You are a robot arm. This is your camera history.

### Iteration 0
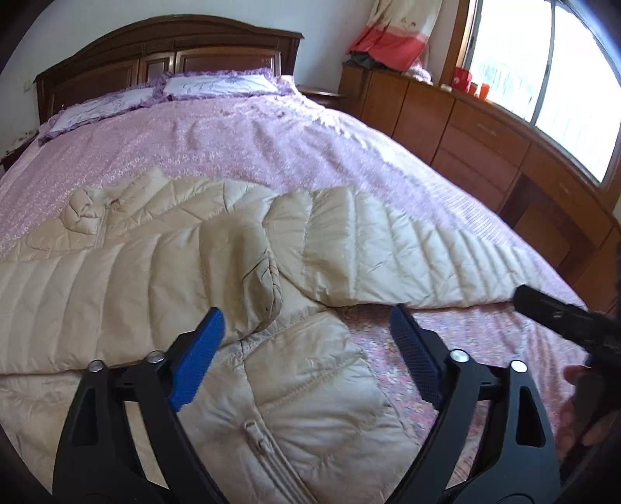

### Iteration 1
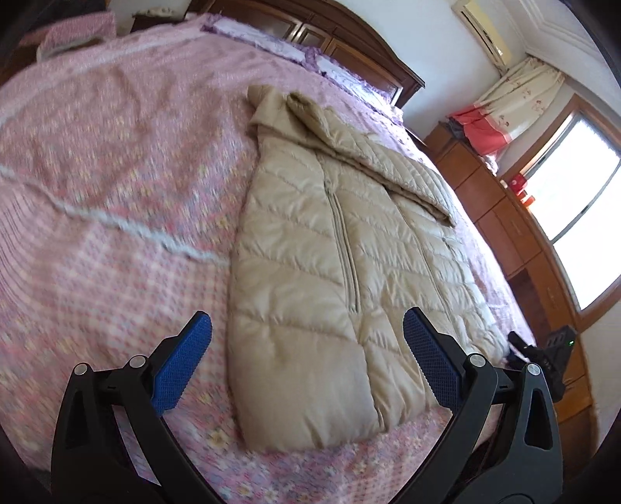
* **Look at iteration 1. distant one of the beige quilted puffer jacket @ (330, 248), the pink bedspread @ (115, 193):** The beige quilted puffer jacket.
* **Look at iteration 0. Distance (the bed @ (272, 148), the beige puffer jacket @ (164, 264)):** 377 mm.
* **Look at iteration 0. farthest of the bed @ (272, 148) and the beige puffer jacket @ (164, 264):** The bed.
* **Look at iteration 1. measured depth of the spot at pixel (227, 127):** 224 mm.
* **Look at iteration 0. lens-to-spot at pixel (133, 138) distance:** 470 mm.
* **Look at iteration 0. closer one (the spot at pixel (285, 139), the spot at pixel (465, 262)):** The spot at pixel (465, 262).
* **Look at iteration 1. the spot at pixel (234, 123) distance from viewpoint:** 248 mm.
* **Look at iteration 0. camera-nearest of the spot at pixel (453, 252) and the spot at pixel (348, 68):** The spot at pixel (453, 252).
